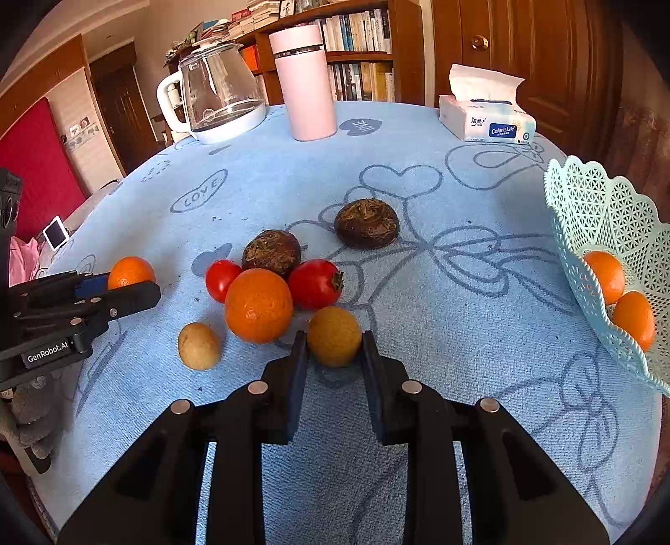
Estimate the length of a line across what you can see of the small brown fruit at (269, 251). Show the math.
True span ≈ 3.6 cm
Endpoints: (246, 246), (300, 258)
Span in the image = √((300 − 246)² + (258 − 246)²) = 55 px
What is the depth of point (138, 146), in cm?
306.4
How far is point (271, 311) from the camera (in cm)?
11.8
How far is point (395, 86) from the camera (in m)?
0.78
